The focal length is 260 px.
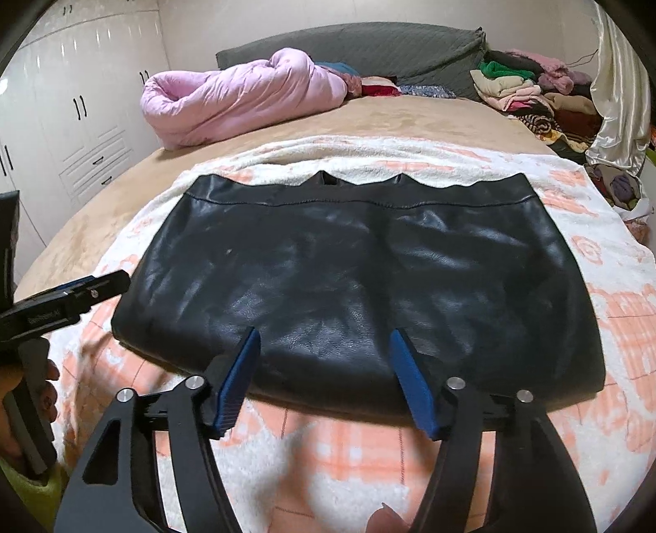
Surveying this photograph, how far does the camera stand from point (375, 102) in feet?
3.47

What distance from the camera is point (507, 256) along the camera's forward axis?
6.99 inches

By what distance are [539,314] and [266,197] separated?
285mm

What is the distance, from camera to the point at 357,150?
0.45 metres

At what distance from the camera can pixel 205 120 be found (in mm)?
769

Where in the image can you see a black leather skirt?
[361,283]

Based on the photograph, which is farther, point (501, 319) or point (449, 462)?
point (501, 319)

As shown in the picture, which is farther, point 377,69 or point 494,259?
point 377,69

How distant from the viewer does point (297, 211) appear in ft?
0.82

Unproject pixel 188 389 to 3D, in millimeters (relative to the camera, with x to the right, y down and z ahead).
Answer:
(-44, 39, 65)

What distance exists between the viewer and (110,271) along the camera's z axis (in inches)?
11.71

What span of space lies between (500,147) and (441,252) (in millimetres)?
564

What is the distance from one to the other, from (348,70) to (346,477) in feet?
5.06

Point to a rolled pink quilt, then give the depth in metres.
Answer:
(241, 101), 0.739 metres

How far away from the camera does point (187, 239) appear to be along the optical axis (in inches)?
9.74

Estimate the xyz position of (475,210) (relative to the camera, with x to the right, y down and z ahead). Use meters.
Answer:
(0.146, -0.056, 0.218)

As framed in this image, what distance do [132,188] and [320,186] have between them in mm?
768

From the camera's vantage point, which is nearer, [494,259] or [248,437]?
[248,437]

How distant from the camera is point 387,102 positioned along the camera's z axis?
3.383ft
